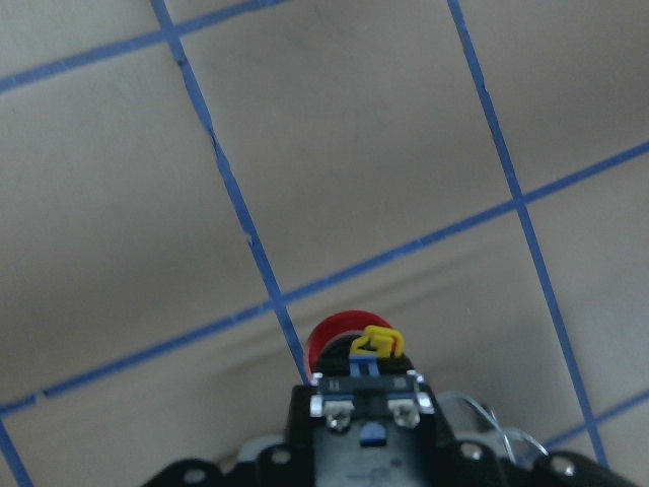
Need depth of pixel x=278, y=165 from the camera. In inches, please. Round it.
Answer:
About 15 inches from the camera.
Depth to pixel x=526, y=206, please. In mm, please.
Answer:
Somewhere near 432 millimetres.
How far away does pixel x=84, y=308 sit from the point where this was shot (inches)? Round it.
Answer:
Close to 15 inches.
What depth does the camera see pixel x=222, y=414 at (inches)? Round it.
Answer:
Approximately 16 inches.
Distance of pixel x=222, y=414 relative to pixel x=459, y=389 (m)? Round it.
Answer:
0.21 metres or so.
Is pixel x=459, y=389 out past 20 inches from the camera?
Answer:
no
